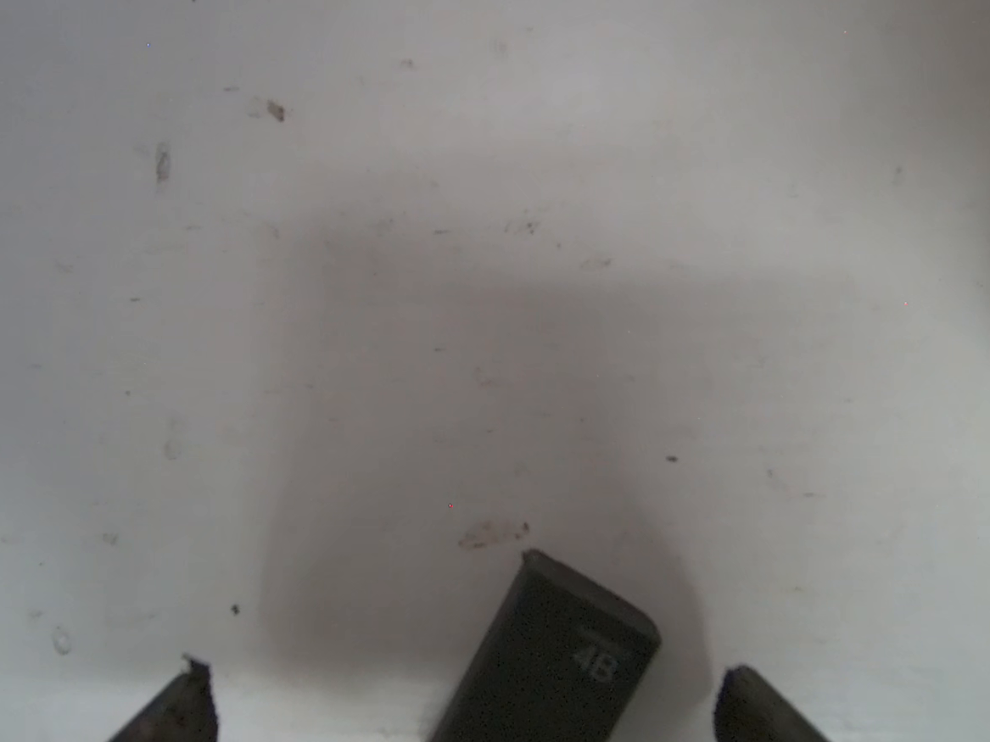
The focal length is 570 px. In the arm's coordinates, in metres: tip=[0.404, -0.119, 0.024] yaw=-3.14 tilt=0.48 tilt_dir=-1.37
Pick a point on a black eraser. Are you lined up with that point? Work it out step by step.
Black eraser: at (534, 712)
Going straight down, the gripper lands at: (459, 682)
Error right in the picture ≈ 0.013 m
Error up in the picture ≈ -0.004 m
Picture right, in the arm's axes = (cos(yaw), sin(yaw)) = (cos(-3.14), sin(-3.14)) = (-1.000, -0.002)
Picture up, in the arm's axes = (-sin(yaw), cos(yaw)) = (0.002, -1.000)
Move = error right · picture right + error up · picture up = 0.013 · (-1.000, -0.002) + (-0.004) · (0.002, -1.000) = (-0.013, 0.004) m
New position = tip + move = (0.404, -0.119) + (-0.013, 0.004) = (0.391, -0.115) m
Distance to move = √((-0.013)² + 0.004²) = 0.014 m
Lined up (within 0.02 m)? 0.014 < 0.02, so yes
